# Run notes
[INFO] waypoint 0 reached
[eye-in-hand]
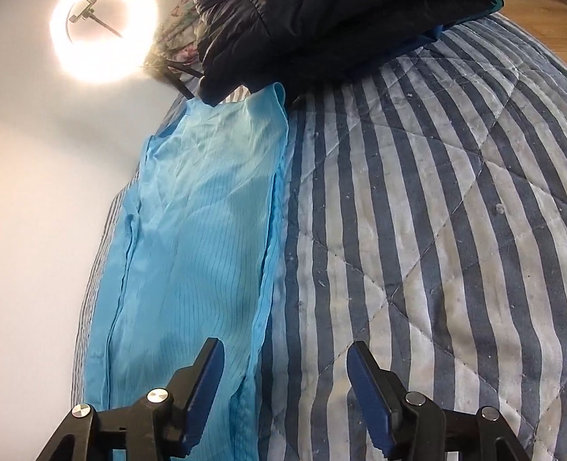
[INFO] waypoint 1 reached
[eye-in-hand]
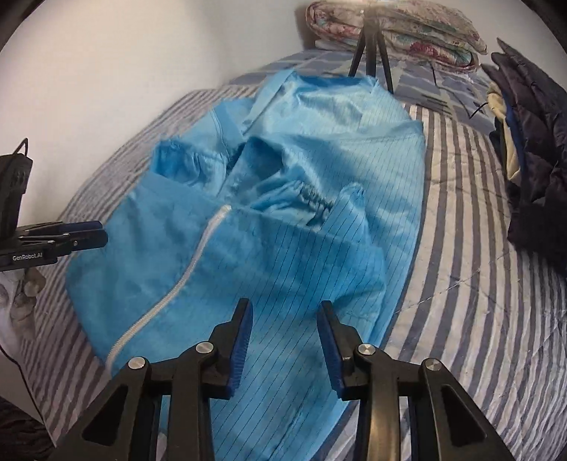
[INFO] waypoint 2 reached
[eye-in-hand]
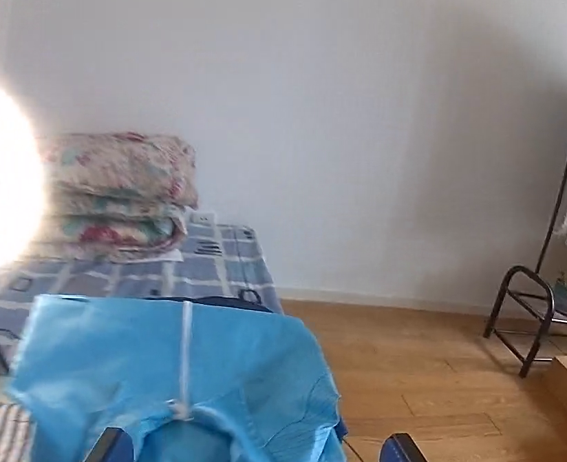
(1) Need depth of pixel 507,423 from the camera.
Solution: 1.158 meters
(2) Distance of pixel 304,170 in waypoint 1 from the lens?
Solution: 0.198 meters
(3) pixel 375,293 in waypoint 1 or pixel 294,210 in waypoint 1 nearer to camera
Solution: pixel 375,293 in waypoint 1
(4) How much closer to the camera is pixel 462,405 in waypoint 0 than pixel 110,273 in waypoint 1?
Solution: 0.078 meters
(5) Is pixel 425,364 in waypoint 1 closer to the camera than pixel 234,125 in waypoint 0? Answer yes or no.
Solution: yes
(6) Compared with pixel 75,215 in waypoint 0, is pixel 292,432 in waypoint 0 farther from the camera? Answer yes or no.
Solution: no
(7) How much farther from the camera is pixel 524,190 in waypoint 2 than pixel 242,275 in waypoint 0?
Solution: 1.705 meters
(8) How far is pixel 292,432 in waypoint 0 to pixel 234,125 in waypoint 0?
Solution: 0.336 meters
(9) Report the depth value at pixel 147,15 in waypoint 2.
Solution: 1.435 meters
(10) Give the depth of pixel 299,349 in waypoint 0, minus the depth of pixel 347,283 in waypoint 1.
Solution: 0.026 meters
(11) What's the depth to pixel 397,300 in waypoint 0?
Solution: 0.130 meters
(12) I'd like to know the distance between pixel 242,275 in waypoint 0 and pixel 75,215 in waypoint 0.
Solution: 0.794 meters
